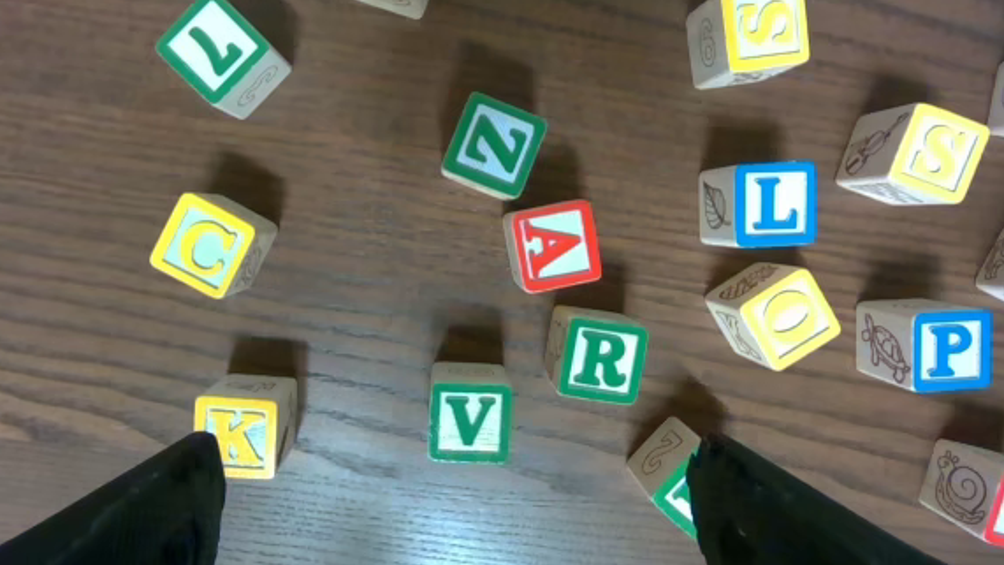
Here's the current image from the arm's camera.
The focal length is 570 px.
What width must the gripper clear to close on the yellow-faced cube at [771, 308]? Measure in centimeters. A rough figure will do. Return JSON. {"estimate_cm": 4}
